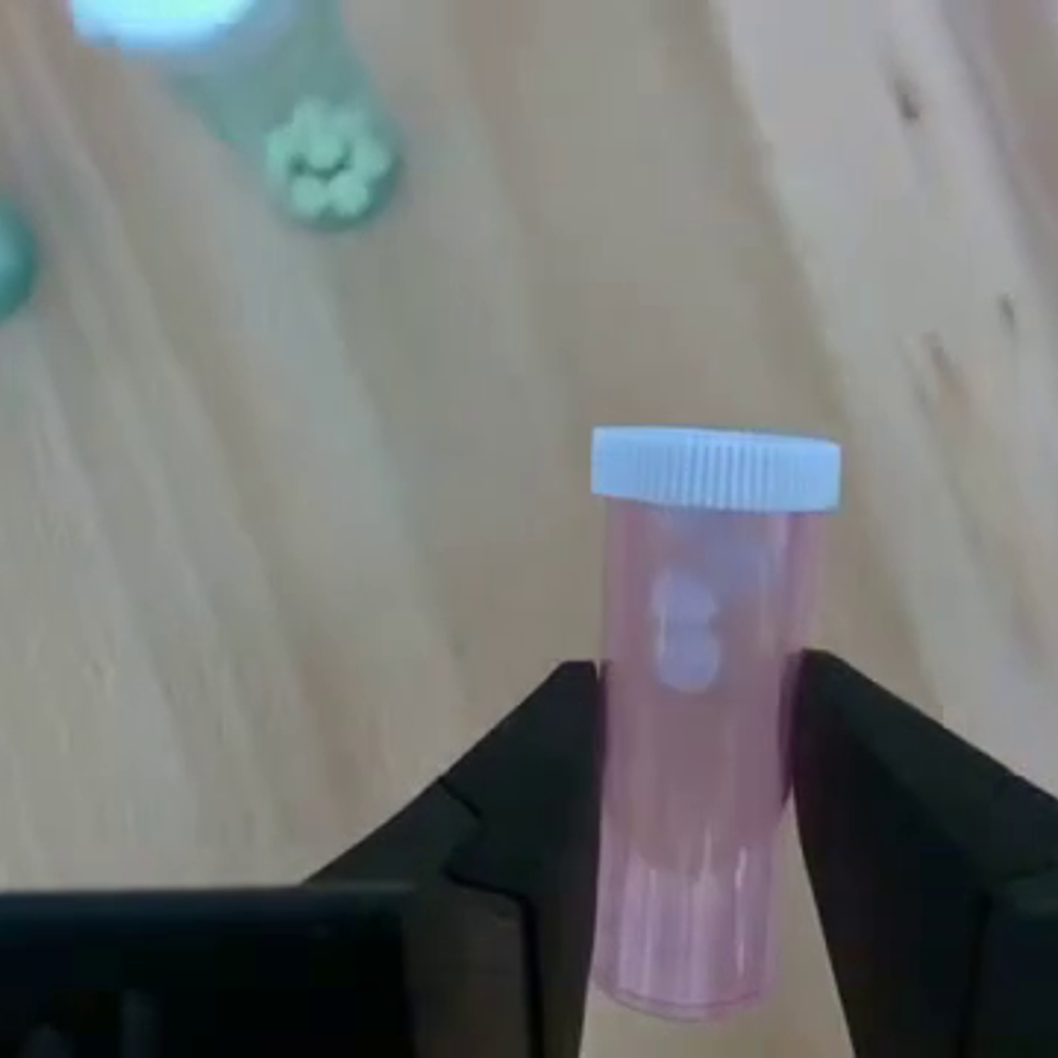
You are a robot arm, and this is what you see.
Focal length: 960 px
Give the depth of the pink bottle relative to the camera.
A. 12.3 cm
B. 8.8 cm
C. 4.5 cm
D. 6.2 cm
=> B
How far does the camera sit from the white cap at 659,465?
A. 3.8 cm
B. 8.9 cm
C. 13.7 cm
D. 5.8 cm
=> B
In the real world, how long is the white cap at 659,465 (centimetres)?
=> 2.3 cm.
